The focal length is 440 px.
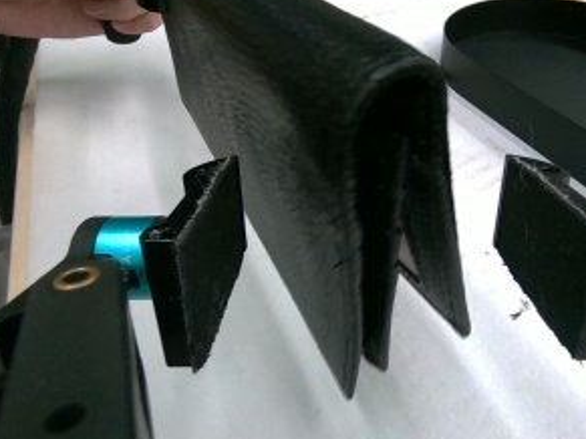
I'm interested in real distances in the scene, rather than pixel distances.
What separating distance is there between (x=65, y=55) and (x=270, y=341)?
1.148 feet

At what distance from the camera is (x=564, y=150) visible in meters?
0.227

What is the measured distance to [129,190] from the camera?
25.6 centimetres

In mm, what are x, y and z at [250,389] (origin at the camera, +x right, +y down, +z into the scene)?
(-15, 63, 165)

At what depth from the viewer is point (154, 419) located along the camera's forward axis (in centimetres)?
16.0

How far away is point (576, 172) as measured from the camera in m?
0.224

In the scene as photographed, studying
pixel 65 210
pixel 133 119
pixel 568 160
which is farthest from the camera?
pixel 133 119

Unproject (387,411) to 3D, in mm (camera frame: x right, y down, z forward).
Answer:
(34, 68, 153)

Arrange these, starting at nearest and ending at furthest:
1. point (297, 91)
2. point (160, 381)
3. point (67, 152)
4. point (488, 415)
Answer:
point (297, 91)
point (488, 415)
point (160, 381)
point (67, 152)

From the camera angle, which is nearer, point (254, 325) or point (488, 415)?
point (488, 415)

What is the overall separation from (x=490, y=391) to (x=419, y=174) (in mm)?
113

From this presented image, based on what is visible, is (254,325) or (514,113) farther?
(514,113)

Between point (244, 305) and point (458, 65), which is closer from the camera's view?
point (244, 305)

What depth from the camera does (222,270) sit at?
0.317 ft

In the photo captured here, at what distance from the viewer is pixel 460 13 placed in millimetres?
336

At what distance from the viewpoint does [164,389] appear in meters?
0.168

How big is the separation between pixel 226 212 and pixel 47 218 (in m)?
0.185

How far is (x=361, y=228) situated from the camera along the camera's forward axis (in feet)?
0.272

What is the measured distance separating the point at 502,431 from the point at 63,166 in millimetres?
270

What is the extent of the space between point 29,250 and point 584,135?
28.7 cm

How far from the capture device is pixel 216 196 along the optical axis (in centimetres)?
9.4

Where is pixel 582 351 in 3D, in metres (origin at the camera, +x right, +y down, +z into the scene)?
(0.054, 0.025, 0.077)

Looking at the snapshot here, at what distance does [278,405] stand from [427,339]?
63 millimetres
